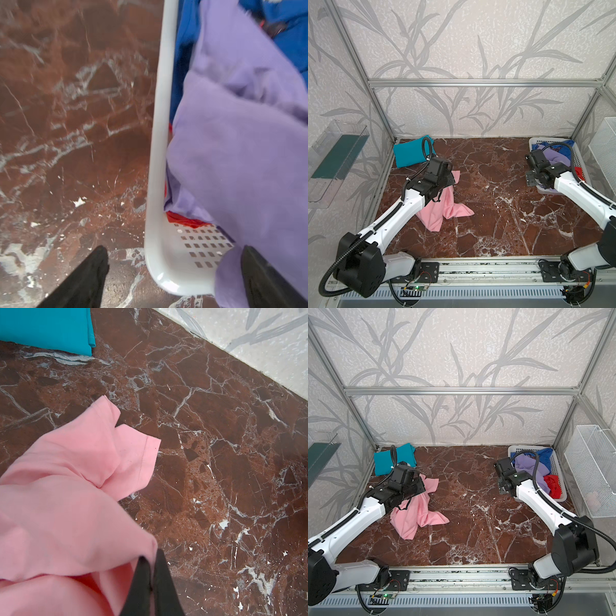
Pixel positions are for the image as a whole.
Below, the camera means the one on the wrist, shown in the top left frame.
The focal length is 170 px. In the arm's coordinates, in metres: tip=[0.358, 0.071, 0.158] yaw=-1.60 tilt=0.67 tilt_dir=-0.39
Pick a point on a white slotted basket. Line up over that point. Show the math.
White slotted basket: at (159, 133)
Going straight down, the gripper lands at: (154, 232)
Gap right in the picture ≈ 0.002 m
Gap up in the picture ≈ 0.074 m
Picture right, in the arm's axes = (cos(yaw), sin(yaw)) = (cos(-1.60), sin(-1.60)) = (-0.029, -1.000)
Picture up, in the arm's axes = (-sin(yaw), cos(yaw)) = (1.000, -0.029)
Move = gap right * picture right + gap up * picture up = 0.002 * (-0.029, -1.000) + 0.074 * (1.000, -0.029) = (0.074, -0.004) m
Target = tip + move = (0.358, 0.071) + (0.074, -0.004) = (0.432, 0.067) m
Distance to move = sqrt(0.074^2 + (-0.004)^2) = 0.074 m
Lined up to begin with (within 0.02 m)? 0.074 >= 0.02, so no
